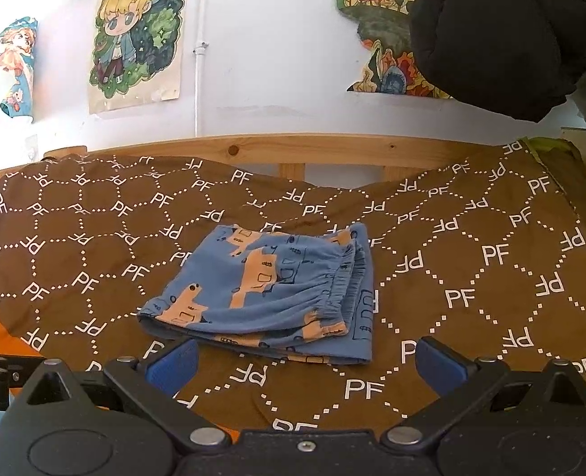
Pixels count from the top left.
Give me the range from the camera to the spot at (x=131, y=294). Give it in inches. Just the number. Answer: 14.5
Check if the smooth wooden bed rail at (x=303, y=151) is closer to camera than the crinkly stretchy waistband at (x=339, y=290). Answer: no
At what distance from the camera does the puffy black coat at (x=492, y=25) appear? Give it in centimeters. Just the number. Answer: 28.8
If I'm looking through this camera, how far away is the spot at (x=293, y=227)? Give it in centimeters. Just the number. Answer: 48.5
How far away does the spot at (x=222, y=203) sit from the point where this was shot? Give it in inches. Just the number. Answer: 20.8
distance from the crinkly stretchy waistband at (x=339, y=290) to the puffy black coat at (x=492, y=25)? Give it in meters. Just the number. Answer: 0.360
